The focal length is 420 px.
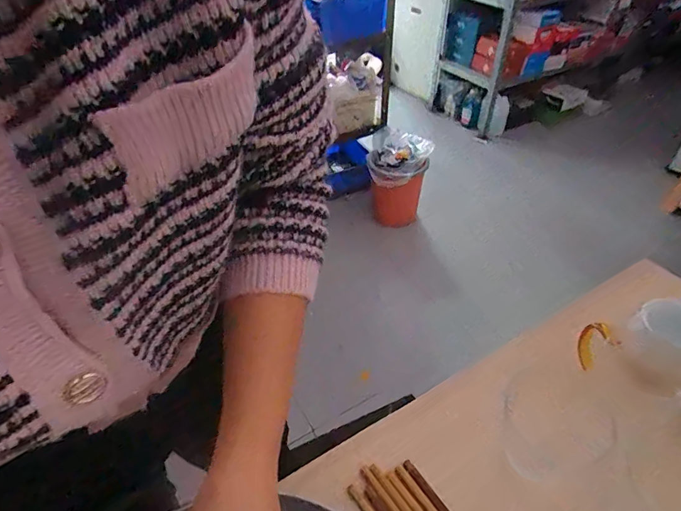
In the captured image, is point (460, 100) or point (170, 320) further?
point (460, 100)

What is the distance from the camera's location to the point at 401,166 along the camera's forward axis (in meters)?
1.65

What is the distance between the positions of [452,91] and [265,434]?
8.016ft

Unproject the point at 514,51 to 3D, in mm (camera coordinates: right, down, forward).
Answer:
(846, -987, 2038)

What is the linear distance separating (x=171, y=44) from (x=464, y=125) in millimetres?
2411

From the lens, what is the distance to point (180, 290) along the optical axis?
0.764 feet

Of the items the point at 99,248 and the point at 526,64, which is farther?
the point at 526,64

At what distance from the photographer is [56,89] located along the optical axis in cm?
14.9

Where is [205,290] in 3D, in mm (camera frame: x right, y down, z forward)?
(-81, 21, 252)

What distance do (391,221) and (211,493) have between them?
151.6cm

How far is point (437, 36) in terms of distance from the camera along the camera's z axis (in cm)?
234.3

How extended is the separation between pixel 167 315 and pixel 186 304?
0.01 m

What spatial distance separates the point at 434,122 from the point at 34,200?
255.7cm

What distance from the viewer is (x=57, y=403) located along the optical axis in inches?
7.78

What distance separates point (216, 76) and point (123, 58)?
34 millimetres

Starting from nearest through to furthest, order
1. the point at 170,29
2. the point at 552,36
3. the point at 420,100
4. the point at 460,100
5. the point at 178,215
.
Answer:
the point at 170,29 → the point at 178,215 → the point at 552,36 → the point at 460,100 → the point at 420,100

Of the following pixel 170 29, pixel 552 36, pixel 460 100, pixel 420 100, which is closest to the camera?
pixel 170 29

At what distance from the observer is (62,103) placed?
150 millimetres

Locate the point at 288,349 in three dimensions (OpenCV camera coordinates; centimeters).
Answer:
(-3.4, 6.2, 27.4)

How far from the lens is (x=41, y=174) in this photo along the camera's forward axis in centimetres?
16.5

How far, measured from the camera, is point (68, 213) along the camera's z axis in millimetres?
167

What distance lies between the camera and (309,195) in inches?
11.77

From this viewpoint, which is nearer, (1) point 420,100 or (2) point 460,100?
(2) point 460,100
